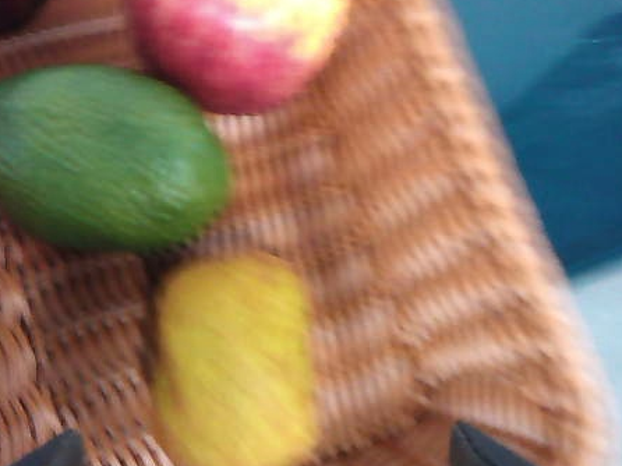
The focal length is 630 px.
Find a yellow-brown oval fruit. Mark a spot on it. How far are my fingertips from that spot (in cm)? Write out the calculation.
Where the fingertips would meet: pixel (273, 444), depth ≈ 12.3 cm
Yellow-brown oval fruit: pixel (233, 367), depth ≈ 18.4 cm
Ahead = object depth - fingertip depth = 18.4 - 12.3 = 6.1 cm
Right of the fingertips ≈ -1.1 cm
Down from the fingertips ≈ -0.8 cm
Total distance = sqrt(ahead^2 + right^2 + down^2) = sqrt(6.1^2 + (-1.1)^2 + (-0.8)^2) = 6.2 cm
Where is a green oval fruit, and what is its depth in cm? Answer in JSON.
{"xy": [94, 156], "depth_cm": 18.5}
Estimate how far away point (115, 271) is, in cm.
22.9
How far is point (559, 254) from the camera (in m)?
0.264
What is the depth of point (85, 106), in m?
0.186
